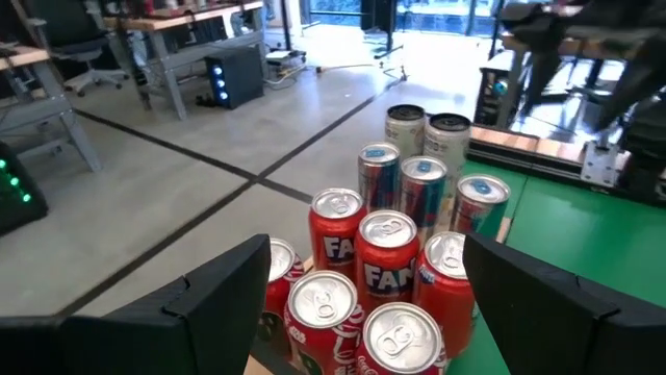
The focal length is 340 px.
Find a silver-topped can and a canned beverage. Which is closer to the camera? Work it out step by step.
Silver-topped can: pixel (484, 192), depth ≈ 35.1 cm
Canned beverage: pixel (325, 316), depth ≈ 24.8 cm
Comparison: 24.8 < 35.1
Closer to the camera: canned beverage
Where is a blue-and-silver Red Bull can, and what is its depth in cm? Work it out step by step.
Pixel: (421, 168)
Edges: (401, 200), (441, 202)
Span in the image = √((441 - 401)² + (202 - 200)²) = 40 px
Real span ≈ 4.7 cm
Distance from the camera = focal length × real span / span in the image = 340 × 4.7 / 40 = 40.0 cm
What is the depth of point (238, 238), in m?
1.658
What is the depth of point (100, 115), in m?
3.164
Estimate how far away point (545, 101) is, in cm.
298.5
